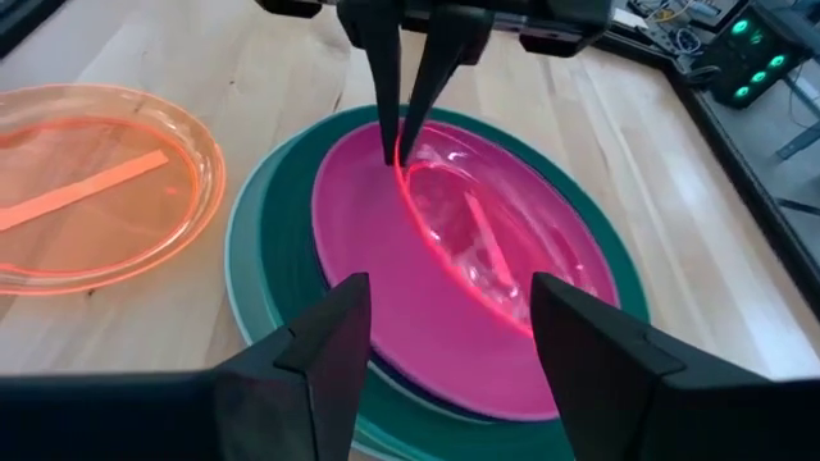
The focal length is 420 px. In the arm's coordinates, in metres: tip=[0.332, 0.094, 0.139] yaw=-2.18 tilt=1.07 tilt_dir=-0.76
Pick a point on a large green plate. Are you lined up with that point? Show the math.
Large green plate: pixel (417, 430)
Going straight down, the gripper lands at: (377, 403)
Error right in the image ≈ 0.018 m
Error up in the image ≈ -0.008 m
Image right, in the arm's axes = (cos(yaw), sin(yaw)) = (cos(-2.18), sin(-2.18)) = (-0.572, -0.820)
Image up, in the arm's axes = (-sin(yaw), cos(yaw)) = (0.820, -0.572)
Move = error right × image right + error up × image up = 0.018 × (-0.572, -0.820) + (-0.008) × (0.820, -0.572) = (-0.017, -0.010) m
Goal = tip + move = (0.332, 0.094) + (-0.017, -0.010) = (0.315, 0.084) m
Length of the move = √((-0.017)² + (-0.010)²) = 0.01972 m
Lined up (within 0.02 m)? 0.01972 < 0.02, so yes
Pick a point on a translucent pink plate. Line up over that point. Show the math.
Translucent pink plate: pixel (470, 197)
Going straight down, the gripper lands at: (377, 403)
Error right in the image ≈ 0.050 m
Error up in the image ≈ 0.125 m
Image right, in the arm's axes = (cos(yaw), sin(yaw)) = (cos(-2.18), sin(-2.18)) = (-0.572, -0.820)
Image up, in the arm's axes = (-sin(yaw), cos(yaw)) = (0.820, -0.572)
Move = error right × image right + error up × image up = 0.050 × (-0.572, -0.820) + 0.125 × (0.820, -0.572) = (0.074, -0.112) m
Goal = tip + move = (0.332, 0.094) + (0.074, -0.112) = (0.406, -0.018) m
Length of the move = √(0.074² + (-0.112)²) = 0.134 m
Lined up to begin with (within 0.02 m)? 0.134 ≥ 0.02, so no
